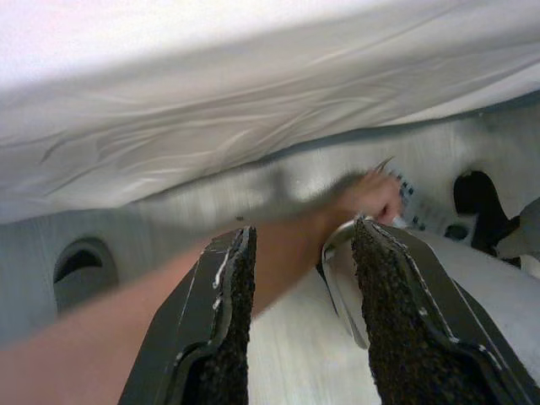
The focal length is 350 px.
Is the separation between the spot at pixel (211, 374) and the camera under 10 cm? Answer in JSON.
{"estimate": true}
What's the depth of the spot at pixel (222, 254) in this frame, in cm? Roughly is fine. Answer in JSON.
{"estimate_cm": 8}
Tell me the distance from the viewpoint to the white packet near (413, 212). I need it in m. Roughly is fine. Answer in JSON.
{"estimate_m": 0.60}
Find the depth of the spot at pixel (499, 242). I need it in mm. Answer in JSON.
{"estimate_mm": 599}
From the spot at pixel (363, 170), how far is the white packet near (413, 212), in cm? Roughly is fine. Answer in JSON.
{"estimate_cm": 11}
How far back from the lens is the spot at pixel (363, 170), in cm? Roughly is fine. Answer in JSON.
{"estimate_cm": 60}
